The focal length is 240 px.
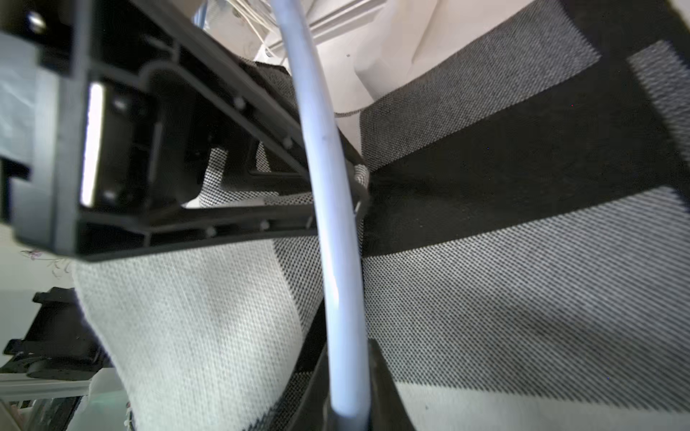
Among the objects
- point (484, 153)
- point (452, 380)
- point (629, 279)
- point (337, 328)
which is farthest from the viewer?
point (484, 153)

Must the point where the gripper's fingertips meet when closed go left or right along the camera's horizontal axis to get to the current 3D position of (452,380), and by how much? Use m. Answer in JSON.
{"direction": "right", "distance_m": 0.053}

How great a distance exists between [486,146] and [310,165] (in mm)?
131

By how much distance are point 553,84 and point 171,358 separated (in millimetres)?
239

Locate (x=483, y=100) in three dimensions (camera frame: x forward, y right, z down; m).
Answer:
(0.164, 0.092, -0.072)

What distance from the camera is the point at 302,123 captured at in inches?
2.79

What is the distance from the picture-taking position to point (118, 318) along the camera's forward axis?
106mm

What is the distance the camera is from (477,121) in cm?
16.1

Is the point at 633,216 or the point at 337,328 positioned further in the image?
the point at 633,216

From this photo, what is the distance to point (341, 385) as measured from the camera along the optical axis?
0.061 m

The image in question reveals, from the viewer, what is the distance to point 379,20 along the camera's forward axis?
0.735 ft

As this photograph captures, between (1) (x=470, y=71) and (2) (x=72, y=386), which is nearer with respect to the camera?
(1) (x=470, y=71)

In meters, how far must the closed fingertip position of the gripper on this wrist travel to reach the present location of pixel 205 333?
0.067

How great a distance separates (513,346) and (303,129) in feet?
0.423

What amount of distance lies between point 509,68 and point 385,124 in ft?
0.313

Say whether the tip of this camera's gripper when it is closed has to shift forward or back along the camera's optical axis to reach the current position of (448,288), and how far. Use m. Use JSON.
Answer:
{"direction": "forward", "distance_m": 0.044}

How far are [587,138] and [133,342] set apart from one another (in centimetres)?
23.4

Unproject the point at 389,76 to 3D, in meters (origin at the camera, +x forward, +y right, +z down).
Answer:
(0.229, 0.039, -0.122)

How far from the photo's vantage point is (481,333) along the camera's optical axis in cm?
12.3

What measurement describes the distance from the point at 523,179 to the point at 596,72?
0.207 feet

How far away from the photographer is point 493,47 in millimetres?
173

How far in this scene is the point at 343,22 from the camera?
1.180 ft

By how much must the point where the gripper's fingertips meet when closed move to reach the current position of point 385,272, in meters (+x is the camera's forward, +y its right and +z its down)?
(0.074, 0.026, -0.013)

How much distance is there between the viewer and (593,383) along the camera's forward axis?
0.310 feet

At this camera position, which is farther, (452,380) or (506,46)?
(506,46)

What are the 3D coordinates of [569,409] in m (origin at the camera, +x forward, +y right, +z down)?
(0.096, 0.088, 0.073)

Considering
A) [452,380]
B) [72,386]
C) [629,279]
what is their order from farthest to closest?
[72,386] → [452,380] → [629,279]
